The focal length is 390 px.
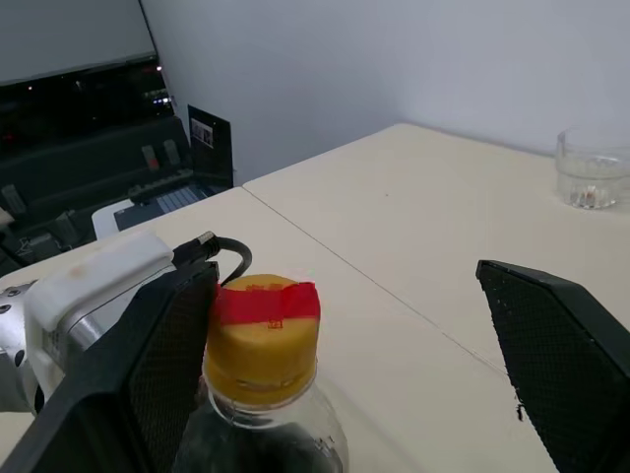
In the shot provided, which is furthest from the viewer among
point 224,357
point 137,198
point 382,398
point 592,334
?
point 137,198

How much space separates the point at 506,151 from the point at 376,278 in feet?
1.24

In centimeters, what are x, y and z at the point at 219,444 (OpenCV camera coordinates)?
(-2.5, 5.8, 10.7)

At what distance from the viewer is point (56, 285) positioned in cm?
12.5

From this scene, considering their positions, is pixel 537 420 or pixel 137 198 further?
pixel 137 198

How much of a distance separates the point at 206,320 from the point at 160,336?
0.02 m

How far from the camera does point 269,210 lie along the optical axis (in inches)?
23.15

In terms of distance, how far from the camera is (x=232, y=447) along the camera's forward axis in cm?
10.6

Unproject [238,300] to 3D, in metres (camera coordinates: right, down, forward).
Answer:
(-0.017, 0.015, 0.093)

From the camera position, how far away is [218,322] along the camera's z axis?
90 mm

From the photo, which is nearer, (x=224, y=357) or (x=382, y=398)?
(x=224, y=357)

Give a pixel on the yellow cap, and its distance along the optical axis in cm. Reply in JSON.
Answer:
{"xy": [262, 340], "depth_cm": 9.3}

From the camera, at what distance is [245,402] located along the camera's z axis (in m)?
0.10

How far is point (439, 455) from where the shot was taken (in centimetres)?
25.2

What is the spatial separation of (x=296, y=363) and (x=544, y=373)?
0.06m

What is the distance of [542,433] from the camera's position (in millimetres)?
77

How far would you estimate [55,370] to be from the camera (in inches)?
5.01

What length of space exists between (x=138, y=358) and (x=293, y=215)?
507 millimetres
